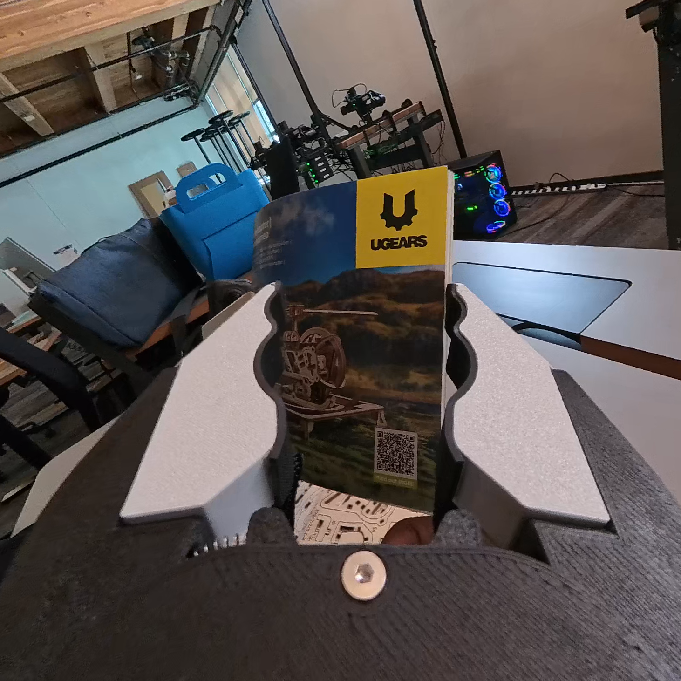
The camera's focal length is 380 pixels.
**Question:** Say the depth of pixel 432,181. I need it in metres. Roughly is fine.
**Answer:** 0.13 m

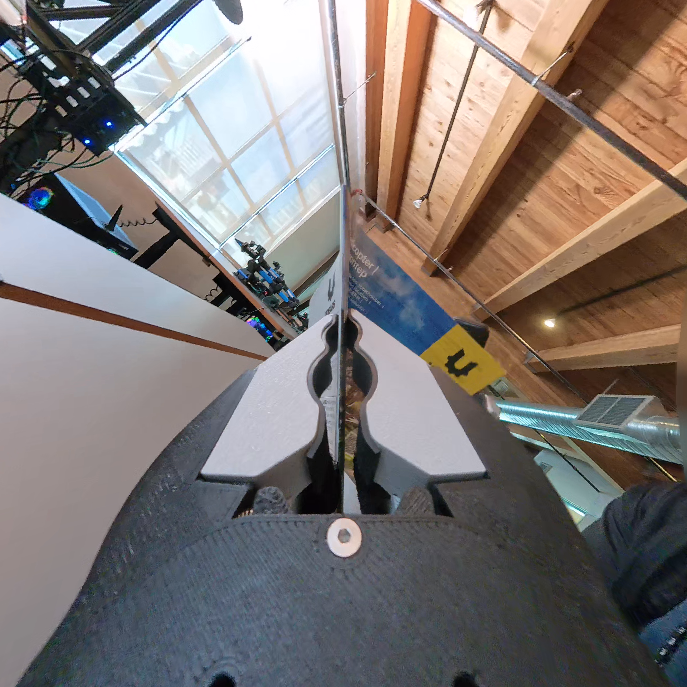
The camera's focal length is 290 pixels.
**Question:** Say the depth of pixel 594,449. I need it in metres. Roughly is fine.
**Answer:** 4.62 m

